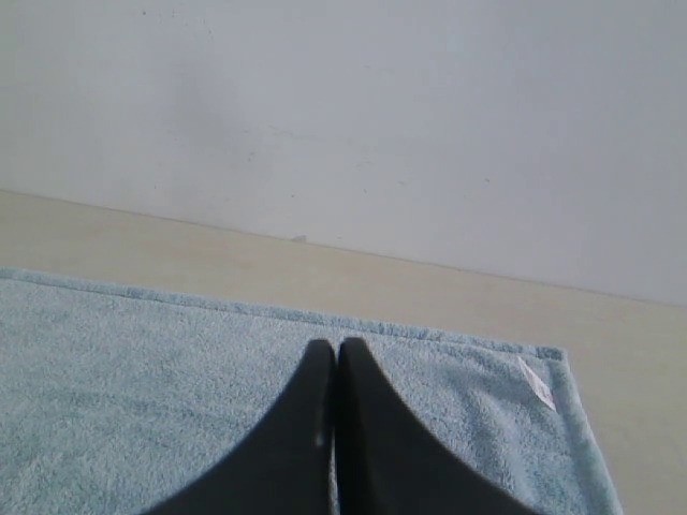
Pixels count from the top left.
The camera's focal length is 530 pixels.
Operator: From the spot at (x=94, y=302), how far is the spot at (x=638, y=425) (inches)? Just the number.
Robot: 20.3
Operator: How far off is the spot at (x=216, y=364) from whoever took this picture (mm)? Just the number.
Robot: 466
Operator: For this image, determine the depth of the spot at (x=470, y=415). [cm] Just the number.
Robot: 43.0
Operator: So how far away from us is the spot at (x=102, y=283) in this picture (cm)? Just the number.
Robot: 58.3
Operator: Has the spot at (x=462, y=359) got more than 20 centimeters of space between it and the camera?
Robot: Yes.
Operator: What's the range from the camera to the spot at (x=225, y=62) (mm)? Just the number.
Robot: 663
